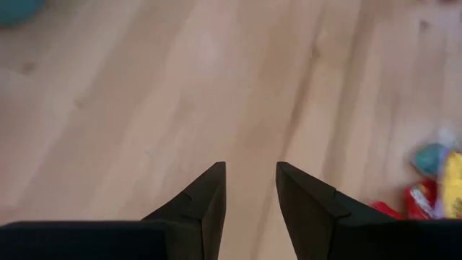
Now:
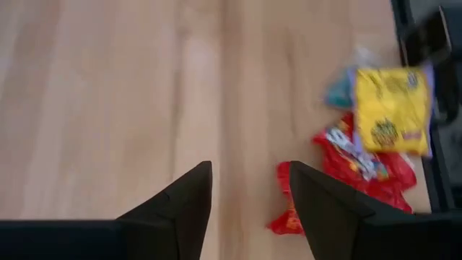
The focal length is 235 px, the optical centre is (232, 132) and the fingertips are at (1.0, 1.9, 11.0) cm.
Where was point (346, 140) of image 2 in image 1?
[425, 202]
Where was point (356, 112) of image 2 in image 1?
[443, 185]
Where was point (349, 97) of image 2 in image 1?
[437, 169]
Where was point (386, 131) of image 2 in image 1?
out of view
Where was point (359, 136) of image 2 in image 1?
[441, 205]
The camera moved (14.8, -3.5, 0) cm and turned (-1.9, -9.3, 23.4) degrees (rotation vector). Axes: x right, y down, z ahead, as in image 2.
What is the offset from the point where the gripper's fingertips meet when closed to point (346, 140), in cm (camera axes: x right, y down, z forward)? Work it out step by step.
Same point in image 1: (425, 202)
Lens distortion: small
Without the rotation = (425, 202) rotated by (1.9, 9.3, -23.4) degrees = (511, 101)
Shift in x = 511 − 346 = 165 px
Pixels from centre = 511 − 232 = 279 px
Depth = (focal length × move right − pixels from centre × move ahead) / shift = (235 × 14.8 − 279 × 0) / 165 = (3478 − 0) / 165 = 3478 / 165 = 21.1 cm
Right of the camera = (x − centre x) × depth / focal length = (346 − 232) × 21.1 / 235 = 10.2 cm
Down from the camera = (y − centre y) × depth / focal length = (140 − 132) × 21.1 / 235 = 0.7 cm
From the fingertips = (right, down, depth) − fingertips = (10.2, 0.7, 21.1) − (1.0, 1.9, 11.0) = (9.2, -1.2, 10.1) cm
Would closing now pinch that exact spot? no
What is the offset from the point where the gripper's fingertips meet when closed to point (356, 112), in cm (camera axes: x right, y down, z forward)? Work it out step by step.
Same point in image 1: (443, 185)
Lens distortion: small
Without the rotation = (443, 185) rotated by (1.9, 9.3, -23.4) degrees = (527, 73)
Shift in x = 527 − 356 = 171 px
Pixels from centre = 527 − 232 = 295 px
Depth = (focal length × move right − pixels from centre × move ahead) / shift = (235 × 14.8 − 295 × 0) / 171 = (3478 − 0) / 171 = 3478 / 171 = 20.3 cm
Right of the camera = (x − centre x) × depth / focal length = (356 − 232) × 20.3 / 235 = 10.7 cm
Down from the camera = (y − centre y) × depth / focal length = (112 − 132) × 20.3 / 235 = -1.7 cm
From the fingertips = (right, down, depth) − fingertips = (10.7, -1.7, 20.3) − (1.0, 1.9, 11.0) = (9.7, -3.6, 9.3) cm
Would closing now pinch that exact spot? no
